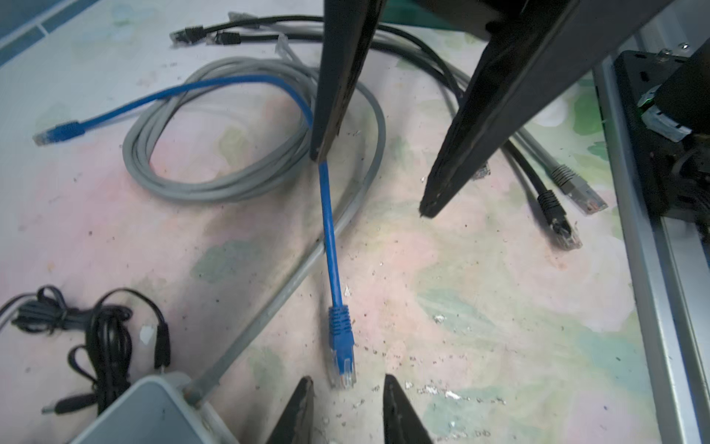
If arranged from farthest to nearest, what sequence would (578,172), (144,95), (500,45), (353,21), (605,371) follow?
1. (144,95)
2. (578,172)
3. (605,371)
4. (500,45)
5. (353,21)

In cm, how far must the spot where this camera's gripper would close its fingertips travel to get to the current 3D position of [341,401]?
6.3

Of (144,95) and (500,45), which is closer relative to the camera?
(500,45)

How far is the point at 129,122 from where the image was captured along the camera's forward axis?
268 mm

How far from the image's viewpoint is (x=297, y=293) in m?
0.176

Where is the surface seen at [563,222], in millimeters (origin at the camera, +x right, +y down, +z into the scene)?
(157, -14, 179)

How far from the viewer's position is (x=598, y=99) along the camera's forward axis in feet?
0.830

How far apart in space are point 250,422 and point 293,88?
10.88 inches

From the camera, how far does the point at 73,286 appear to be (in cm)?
18.6

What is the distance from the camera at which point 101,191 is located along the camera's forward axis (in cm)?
22.6

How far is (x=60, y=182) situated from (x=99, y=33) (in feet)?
0.893

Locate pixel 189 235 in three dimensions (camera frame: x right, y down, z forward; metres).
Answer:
(-0.126, -0.006, 0.201)

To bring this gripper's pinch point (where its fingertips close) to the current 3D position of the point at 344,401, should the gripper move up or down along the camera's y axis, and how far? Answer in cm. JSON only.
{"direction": "down", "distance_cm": 3.6}

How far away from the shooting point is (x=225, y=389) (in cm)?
15.2

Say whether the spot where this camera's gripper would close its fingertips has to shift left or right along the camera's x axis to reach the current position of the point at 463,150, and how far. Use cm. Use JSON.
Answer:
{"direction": "right", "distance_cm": 4.0}

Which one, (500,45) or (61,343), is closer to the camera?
(500,45)

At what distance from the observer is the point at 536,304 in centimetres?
16.7

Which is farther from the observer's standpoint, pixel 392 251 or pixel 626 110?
pixel 626 110

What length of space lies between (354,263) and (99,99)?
1.160ft

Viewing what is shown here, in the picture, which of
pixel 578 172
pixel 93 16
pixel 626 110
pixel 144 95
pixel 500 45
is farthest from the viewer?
pixel 93 16

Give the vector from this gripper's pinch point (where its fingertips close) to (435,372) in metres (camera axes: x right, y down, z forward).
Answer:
(0.056, 0.023, 0.057)

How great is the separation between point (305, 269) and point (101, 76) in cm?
37.4

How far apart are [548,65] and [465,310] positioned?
0.446 feet

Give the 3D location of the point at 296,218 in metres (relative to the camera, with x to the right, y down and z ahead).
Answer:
(-0.040, -0.018, 0.204)

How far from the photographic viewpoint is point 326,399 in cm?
14.7

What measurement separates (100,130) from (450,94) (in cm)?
37.5

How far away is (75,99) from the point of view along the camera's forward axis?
0.291m
